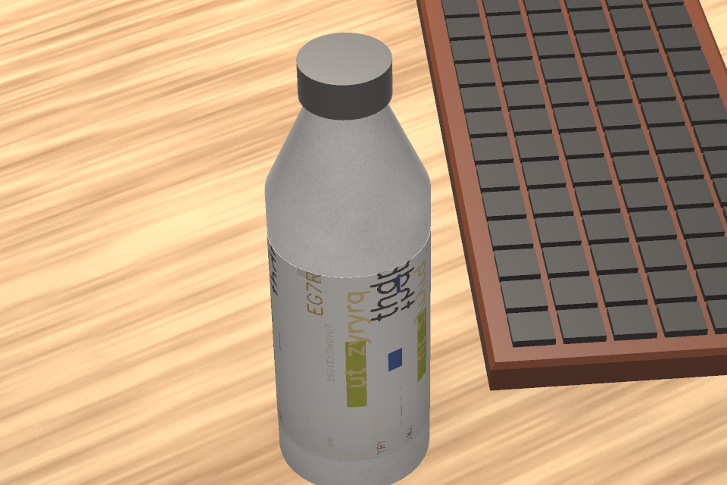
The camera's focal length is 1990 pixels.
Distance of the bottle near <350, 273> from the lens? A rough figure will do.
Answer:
The bottle near <350, 273> appears at a camera distance of 64 centimeters.
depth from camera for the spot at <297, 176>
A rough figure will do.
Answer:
From the viewpoint of this photo, the spot at <297, 176> is 63 centimeters away.
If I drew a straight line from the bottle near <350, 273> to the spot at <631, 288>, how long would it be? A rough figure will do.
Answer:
The distance of the bottle near <350, 273> from the spot at <631, 288> is about 16 centimeters.
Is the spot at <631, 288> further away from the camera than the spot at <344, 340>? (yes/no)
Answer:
yes
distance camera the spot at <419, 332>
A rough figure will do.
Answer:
Along the camera's viewing axis, the spot at <419, 332> is 67 centimeters out.
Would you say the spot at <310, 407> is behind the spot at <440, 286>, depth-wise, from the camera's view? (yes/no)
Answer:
no
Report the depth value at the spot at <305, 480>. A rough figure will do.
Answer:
The photo places the spot at <305, 480> at a depth of 70 centimeters.
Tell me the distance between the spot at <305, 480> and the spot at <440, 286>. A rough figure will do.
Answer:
The estimated distance from the spot at <440, 286> to the spot at <305, 480> is 12 centimeters.
